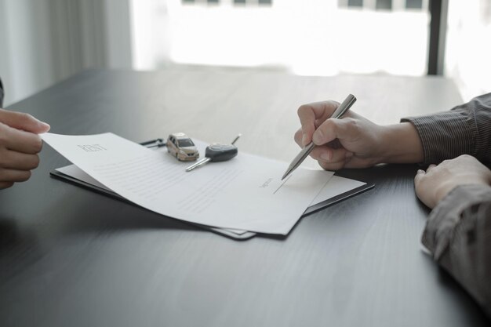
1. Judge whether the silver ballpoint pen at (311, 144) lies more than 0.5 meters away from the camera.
yes
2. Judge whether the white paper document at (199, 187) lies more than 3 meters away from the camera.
no
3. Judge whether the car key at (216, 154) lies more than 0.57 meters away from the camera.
yes
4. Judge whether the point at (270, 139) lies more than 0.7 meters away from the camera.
yes
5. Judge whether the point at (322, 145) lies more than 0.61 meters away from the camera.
yes
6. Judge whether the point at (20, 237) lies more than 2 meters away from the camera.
no
